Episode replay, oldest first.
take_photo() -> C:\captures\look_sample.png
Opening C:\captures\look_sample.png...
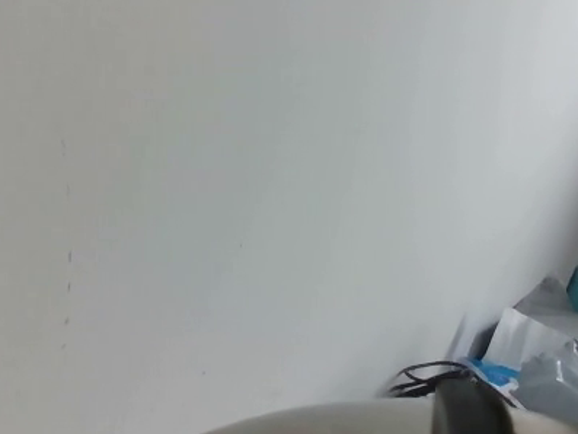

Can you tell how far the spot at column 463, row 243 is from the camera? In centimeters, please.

95.0 cm

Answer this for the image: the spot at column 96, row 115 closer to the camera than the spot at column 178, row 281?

Yep

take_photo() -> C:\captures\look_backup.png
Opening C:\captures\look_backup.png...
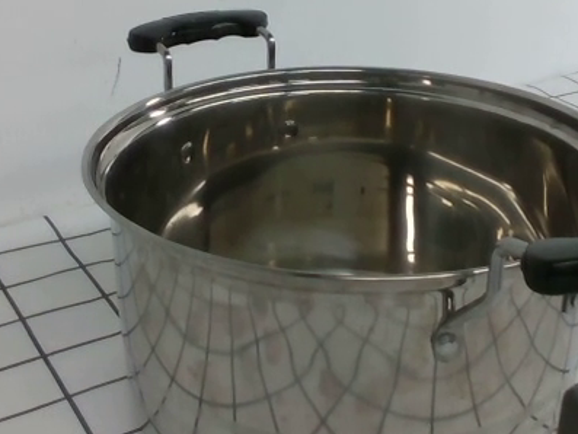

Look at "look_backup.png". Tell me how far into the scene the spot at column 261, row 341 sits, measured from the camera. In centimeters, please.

30.9 cm

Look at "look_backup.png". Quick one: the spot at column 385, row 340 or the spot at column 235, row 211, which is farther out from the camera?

The spot at column 235, row 211

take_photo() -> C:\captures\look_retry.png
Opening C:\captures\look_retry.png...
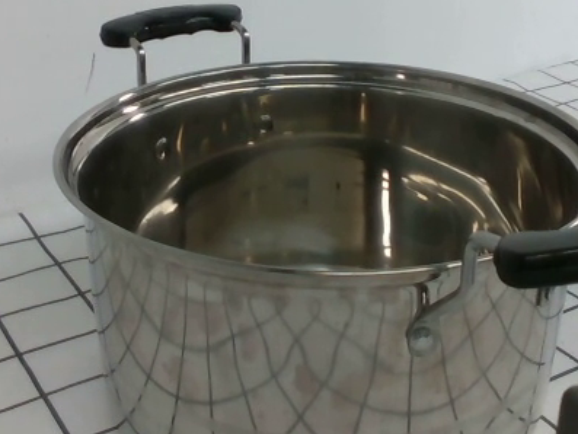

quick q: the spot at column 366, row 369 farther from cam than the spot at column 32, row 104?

Nope

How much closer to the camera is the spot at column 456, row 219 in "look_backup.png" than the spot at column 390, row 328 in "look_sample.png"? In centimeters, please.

42.5 cm

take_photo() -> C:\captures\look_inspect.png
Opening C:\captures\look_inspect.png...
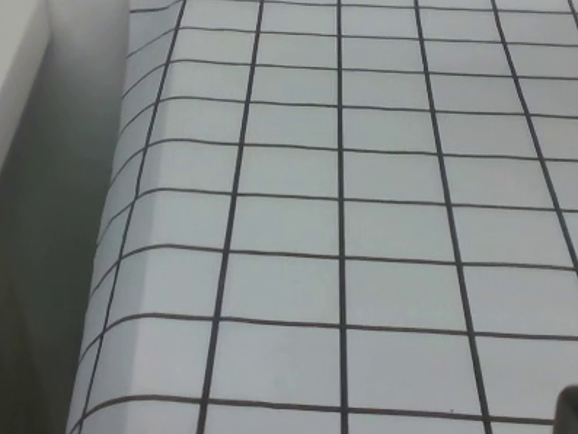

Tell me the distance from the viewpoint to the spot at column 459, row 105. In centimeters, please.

45.1 cm

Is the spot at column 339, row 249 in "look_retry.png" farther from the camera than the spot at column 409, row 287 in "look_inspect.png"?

Yep

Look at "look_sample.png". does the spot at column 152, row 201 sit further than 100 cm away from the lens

Nope

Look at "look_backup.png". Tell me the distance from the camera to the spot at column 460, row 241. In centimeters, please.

44.9 cm

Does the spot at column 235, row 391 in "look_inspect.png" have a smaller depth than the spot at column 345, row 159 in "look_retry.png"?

Yep

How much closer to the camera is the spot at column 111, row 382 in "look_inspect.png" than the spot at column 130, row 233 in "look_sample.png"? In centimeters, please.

19.7 cm

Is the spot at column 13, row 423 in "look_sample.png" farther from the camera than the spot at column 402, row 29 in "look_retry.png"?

Nope

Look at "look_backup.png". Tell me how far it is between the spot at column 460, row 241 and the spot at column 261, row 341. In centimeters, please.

17.3 cm

